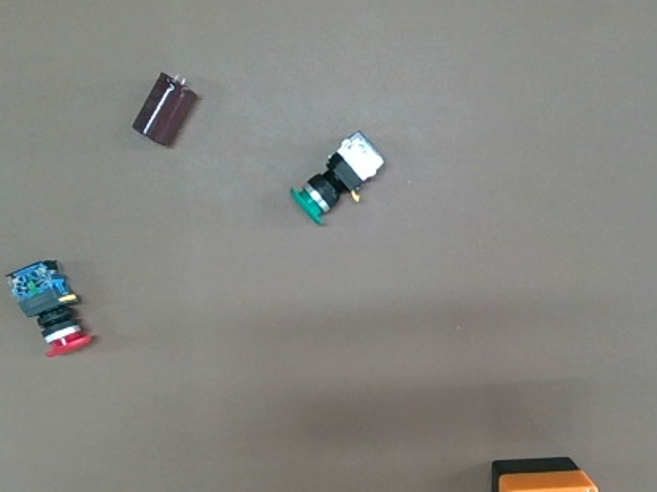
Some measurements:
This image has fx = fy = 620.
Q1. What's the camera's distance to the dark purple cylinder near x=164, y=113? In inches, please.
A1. approximately 19 inches

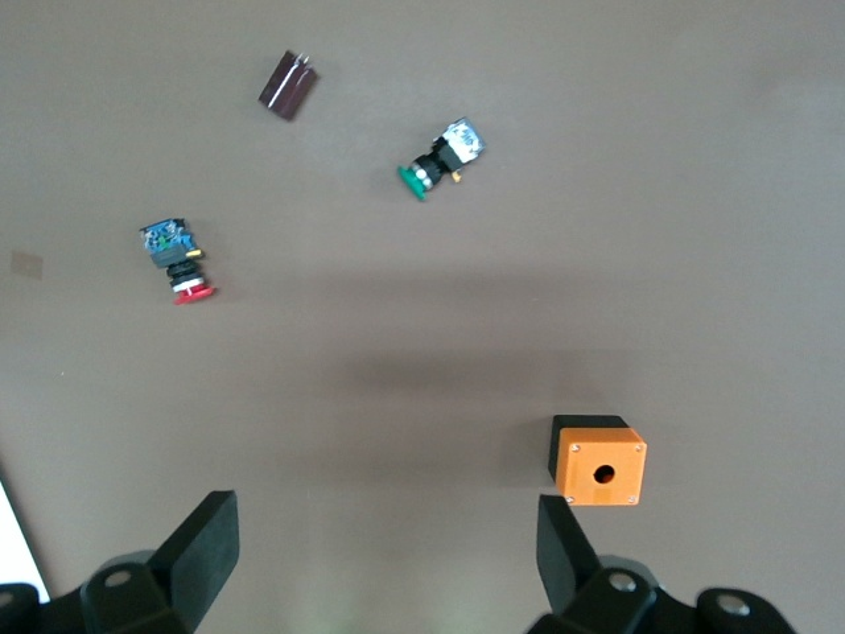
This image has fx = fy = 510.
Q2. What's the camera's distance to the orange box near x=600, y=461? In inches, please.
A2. approximately 20 inches

